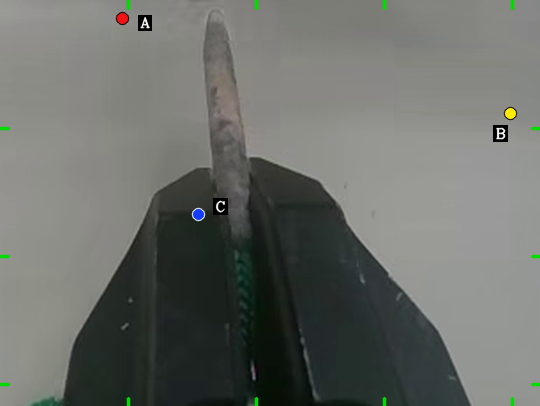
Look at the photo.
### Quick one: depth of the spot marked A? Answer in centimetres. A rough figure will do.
16 centimetres

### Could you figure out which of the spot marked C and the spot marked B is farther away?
the spot marked B

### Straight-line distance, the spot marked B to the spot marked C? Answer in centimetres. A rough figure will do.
10 centimetres

